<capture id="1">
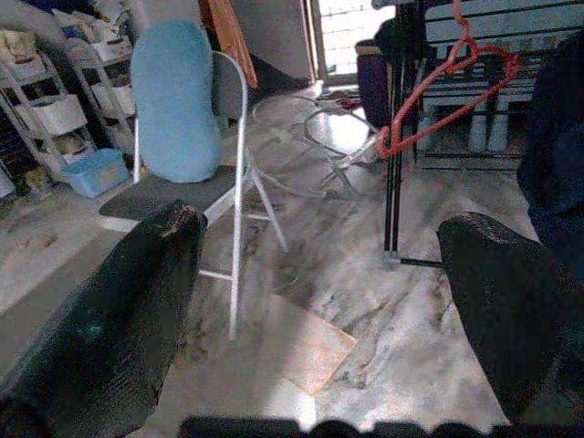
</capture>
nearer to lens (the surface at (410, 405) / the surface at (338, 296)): The surface at (410, 405)
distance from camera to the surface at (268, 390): 90.0 centimetres
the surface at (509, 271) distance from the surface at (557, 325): 1.4 centimetres
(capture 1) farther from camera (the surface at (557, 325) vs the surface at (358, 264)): The surface at (358, 264)
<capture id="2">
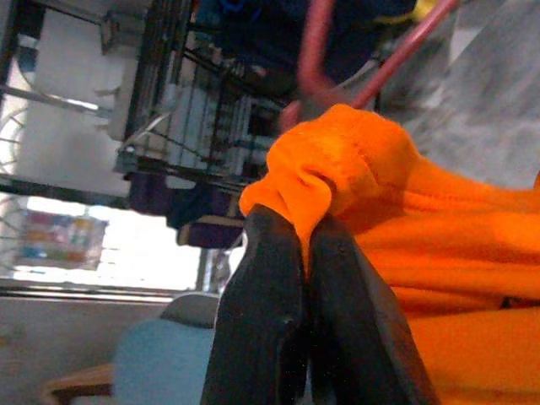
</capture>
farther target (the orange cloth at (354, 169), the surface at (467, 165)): The surface at (467, 165)
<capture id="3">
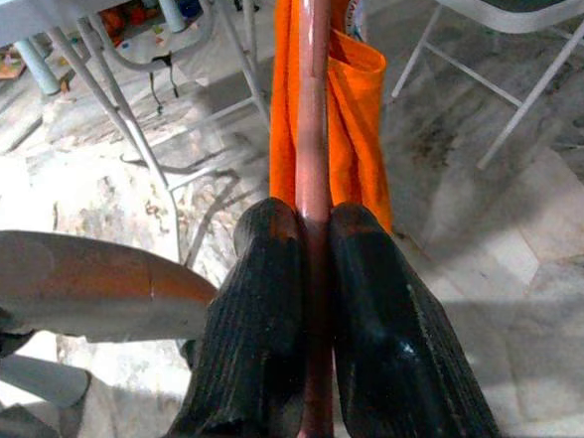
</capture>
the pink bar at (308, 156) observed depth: 10.0 centimetres
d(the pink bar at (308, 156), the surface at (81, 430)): 100.5 centimetres
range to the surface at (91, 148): 139.1 centimetres
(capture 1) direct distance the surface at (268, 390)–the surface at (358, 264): 49.4 centimetres
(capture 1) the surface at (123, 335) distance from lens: 6.2 centimetres
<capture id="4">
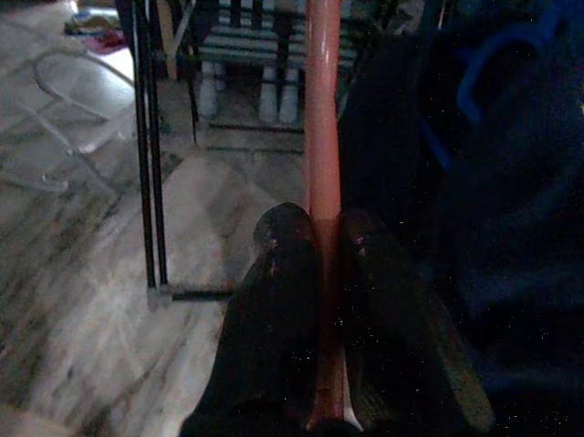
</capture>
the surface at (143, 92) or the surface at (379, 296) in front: The surface at (379, 296)
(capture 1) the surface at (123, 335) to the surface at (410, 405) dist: 90.6 centimetres
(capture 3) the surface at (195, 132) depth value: 132.9 centimetres
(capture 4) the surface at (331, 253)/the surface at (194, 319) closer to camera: The surface at (331, 253)
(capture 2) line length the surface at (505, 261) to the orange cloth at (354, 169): 5.9 centimetres
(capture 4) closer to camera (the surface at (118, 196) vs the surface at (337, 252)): The surface at (337, 252)
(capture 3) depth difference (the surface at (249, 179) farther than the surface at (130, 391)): 26.8 centimetres
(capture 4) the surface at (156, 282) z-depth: 80.1 centimetres
